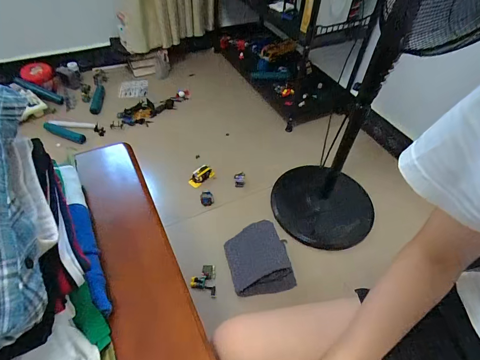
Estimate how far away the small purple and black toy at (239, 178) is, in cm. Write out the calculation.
Opposite edges: (240, 171), (240, 187)
True size ≈ 6.3 cm
Size in pixels = 187 - 171 = 16 px
Focal length ≈ 300 px
Distance = focal length * true size / size in pixels = 300 * 6.3 / 16 = 118.1 cm
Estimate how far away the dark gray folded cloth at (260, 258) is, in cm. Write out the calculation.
Opposite edges: (253, 222), (272, 293)
True size ≈ 23.3 cm
Size in pixels = sqrt((272 - 253)^2 + (293 - 222)^2) = 73 px
Distance = focal length * true size / size in pixels = 300 * 23.3 / 73 = 95.8 cm
